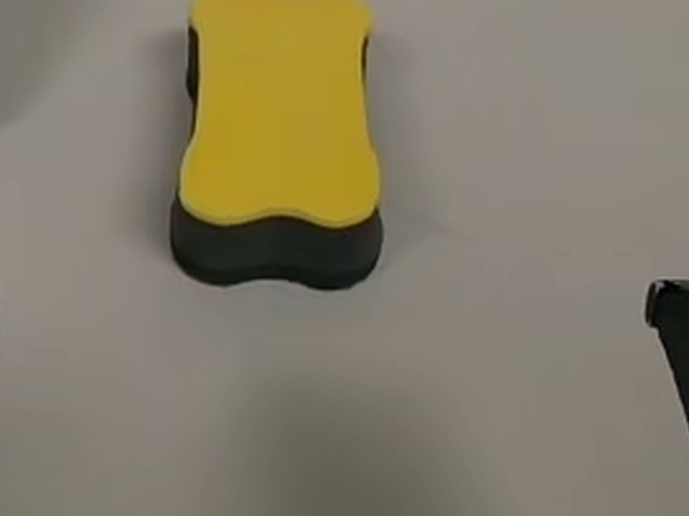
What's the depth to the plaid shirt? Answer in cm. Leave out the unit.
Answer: Not in view
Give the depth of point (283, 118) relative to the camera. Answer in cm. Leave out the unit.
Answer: 18.4
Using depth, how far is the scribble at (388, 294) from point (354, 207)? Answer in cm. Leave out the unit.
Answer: Not in view
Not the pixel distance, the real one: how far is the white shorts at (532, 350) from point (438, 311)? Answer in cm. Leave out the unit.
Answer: Can't see any white shorts
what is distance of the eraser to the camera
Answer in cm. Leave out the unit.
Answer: 18.2
